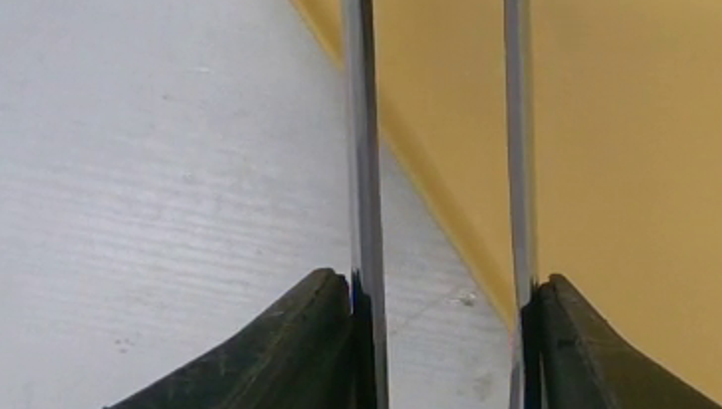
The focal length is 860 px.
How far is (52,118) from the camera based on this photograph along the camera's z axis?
0.27 meters

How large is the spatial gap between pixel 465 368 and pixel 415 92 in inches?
3.77

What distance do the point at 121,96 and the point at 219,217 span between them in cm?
4.7

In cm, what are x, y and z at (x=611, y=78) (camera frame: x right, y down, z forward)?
(8.0, -4.0, 26.3)

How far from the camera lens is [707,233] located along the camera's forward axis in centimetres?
27.5

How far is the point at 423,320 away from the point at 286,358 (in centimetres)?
18.9

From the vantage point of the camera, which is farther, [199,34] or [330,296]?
[199,34]

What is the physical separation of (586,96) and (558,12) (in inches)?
1.09

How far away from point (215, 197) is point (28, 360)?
3.27 inches

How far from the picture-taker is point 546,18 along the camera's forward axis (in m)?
0.26

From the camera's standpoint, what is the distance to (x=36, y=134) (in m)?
0.28

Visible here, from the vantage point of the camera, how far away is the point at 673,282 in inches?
11.00

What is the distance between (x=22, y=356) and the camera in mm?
295

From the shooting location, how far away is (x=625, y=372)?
0.09 m

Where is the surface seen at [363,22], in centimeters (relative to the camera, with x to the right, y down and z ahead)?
(0.2, -5.5, 26.1)

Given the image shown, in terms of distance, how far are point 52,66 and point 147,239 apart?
6.0cm

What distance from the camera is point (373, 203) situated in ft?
0.90

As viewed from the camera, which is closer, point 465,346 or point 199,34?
point 199,34

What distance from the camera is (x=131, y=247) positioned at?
28.4 cm

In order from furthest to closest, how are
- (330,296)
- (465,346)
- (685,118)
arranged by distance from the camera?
(465,346) > (685,118) > (330,296)

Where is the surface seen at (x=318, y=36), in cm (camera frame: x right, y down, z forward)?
(-1.2, -5.0, 25.8)

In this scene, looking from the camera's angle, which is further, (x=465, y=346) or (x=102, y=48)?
(x=465, y=346)

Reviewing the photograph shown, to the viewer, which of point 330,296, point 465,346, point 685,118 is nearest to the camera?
point 330,296
